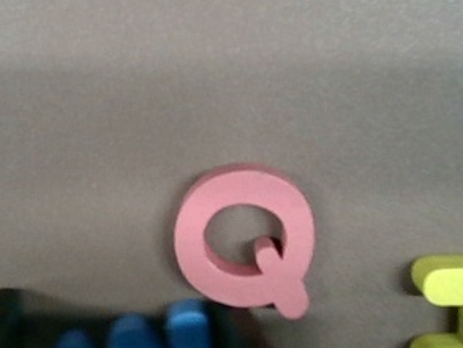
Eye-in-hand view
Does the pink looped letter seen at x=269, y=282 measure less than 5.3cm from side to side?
yep
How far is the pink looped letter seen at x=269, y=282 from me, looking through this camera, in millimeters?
143mm
